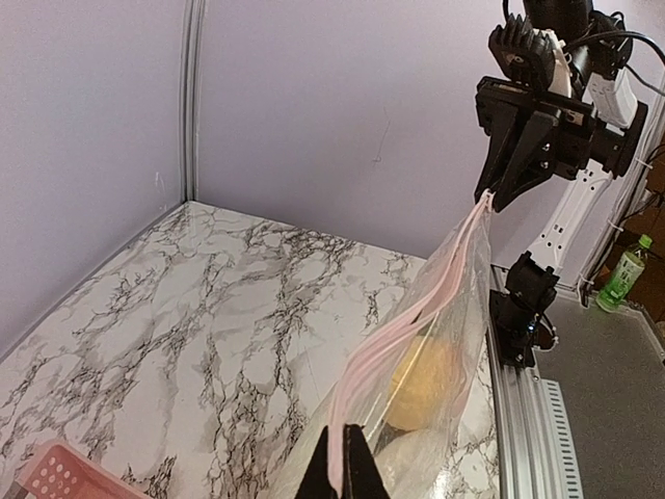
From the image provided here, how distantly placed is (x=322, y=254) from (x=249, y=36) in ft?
1.598

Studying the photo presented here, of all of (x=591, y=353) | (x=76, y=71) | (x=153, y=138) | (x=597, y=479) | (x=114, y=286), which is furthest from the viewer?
(x=153, y=138)

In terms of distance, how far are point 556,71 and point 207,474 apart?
48.8 cm

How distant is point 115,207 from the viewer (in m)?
0.590

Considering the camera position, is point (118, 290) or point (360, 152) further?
point (360, 152)

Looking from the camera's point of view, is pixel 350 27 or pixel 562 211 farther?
pixel 350 27

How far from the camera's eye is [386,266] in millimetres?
706

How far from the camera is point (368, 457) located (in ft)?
0.239

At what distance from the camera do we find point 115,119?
1.711 feet

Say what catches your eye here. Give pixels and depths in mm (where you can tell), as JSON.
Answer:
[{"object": "pink zipper strip", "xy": [416, 313]}, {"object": "green bottle", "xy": [626, 270], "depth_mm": 627}]

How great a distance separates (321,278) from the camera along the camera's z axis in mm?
641

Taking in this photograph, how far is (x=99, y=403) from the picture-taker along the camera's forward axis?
34.5cm

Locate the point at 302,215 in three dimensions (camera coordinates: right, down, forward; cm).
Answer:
(-8.4, -9.5, 81.0)

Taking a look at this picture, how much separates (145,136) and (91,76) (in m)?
0.200

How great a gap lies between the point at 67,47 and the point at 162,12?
245 millimetres

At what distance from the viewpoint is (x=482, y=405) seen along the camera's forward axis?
0.444 m

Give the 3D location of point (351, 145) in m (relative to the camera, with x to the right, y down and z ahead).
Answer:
(0.026, -0.231, 0.703)

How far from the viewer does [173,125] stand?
0.699 metres
